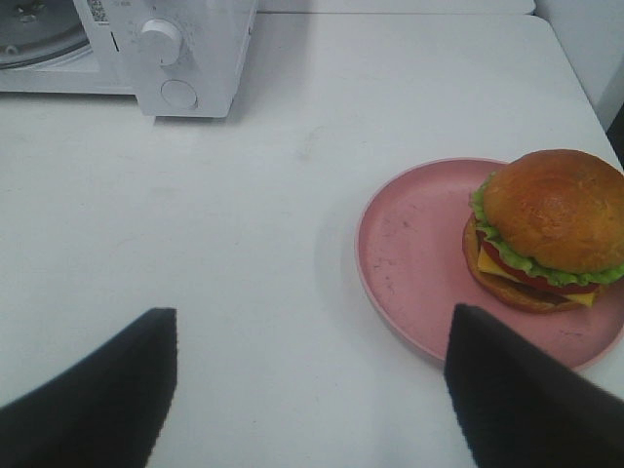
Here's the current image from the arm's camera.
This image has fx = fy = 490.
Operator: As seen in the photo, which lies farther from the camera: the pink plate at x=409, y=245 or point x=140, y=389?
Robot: pink plate at x=409, y=245
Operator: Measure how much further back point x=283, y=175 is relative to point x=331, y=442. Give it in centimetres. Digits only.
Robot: 15.8
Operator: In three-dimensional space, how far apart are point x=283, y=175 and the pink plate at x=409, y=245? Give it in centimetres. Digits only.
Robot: 14.5
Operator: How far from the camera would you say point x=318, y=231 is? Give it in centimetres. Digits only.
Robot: 44.0
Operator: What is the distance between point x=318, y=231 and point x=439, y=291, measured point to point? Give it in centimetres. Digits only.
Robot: 11.7
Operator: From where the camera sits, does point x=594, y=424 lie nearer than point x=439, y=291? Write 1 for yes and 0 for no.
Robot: 1
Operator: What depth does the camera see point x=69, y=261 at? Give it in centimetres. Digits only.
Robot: 42.5
